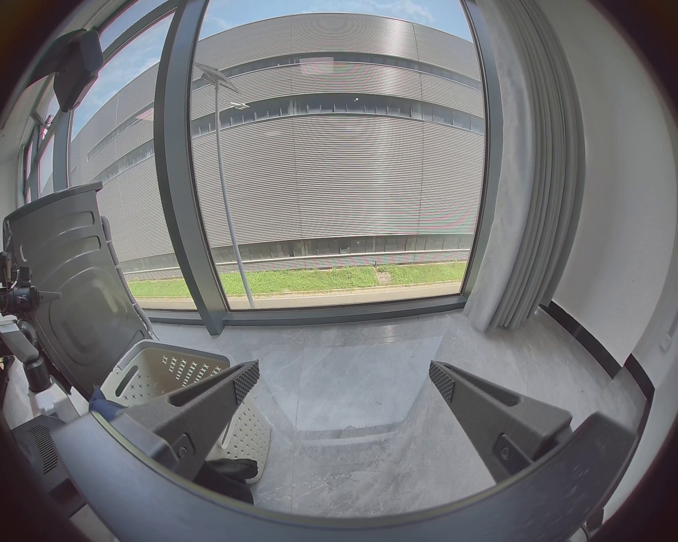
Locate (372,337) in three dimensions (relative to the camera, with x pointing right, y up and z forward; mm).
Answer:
(159, -321, 853)

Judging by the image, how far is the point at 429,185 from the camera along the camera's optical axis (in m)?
0.764

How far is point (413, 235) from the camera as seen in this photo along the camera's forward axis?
872mm

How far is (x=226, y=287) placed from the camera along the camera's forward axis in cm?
91.7

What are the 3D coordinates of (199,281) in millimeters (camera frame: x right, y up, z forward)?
(-655, -49, 733)

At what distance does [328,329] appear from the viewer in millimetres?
917

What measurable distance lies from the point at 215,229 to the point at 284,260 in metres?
0.376

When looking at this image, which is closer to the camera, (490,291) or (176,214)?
(176,214)

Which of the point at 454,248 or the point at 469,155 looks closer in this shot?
the point at 469,155

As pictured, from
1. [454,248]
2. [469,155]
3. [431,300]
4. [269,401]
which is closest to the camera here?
[269,401]

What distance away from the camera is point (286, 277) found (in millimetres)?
921

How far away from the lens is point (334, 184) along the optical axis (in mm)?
740

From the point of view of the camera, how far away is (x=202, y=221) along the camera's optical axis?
0.743 m

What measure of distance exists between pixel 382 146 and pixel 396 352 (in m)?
0.897

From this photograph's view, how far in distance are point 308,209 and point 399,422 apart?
89.1 centimetres

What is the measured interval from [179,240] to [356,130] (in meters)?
0.872

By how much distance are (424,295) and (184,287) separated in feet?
4.728

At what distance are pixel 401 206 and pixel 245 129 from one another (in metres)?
0.768

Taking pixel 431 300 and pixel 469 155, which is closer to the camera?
pixel 469 155

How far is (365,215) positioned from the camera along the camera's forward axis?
2.660 ft

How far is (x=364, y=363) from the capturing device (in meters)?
0.716

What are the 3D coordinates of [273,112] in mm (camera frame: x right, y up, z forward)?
(-269, 644, 577)

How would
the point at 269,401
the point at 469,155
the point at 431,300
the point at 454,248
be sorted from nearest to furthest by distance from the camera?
the point at 269,401 < the point at 469,155 < the point at 454,248 < the point at 431,300
